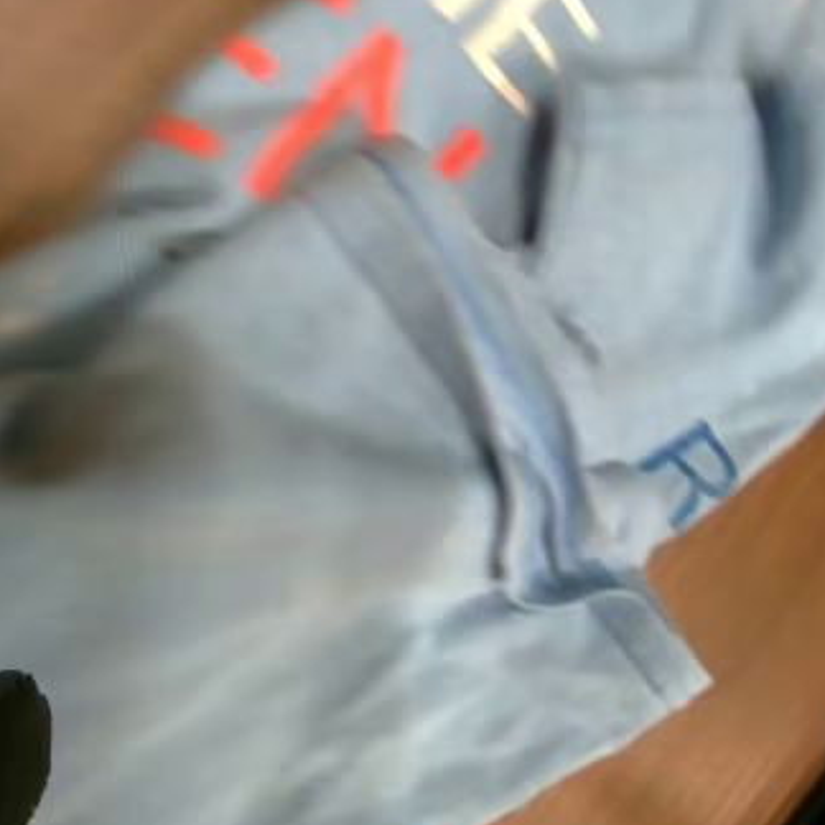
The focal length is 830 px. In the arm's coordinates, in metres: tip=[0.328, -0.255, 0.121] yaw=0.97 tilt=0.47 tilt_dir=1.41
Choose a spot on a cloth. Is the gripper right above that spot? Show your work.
Cloth: at (258, 472)
Spot straight below the gripper: (242, 459)
Error right in the picture ≈ 0.003 m
Error up in the picture ≈ -0.003 m
Picture right, in the arm's axes = (cos(yaw), sin(yaw)) = (cos(0.97), sin(0.97)) = (0.565, 0.825)
Picture up, in the arm's axes = (-sin(yaw), cos(yaw)) = (-0.825, 0.565)
Move = error right × picture right + error up × picture up = 0.003 × (0.565, 0.825) + (-0.003) × (-0.825, 0.565) = (0.004, 0.001) m
New position = tip + move = (0.328, -0.255) + (0.004, 0.001) = (0.332, -0.254) m
Distance to move = √(0.004² + 0.001²) = 0.004 m
Lined up (within 0.02 m)? 0.004 < 0.02, so yes
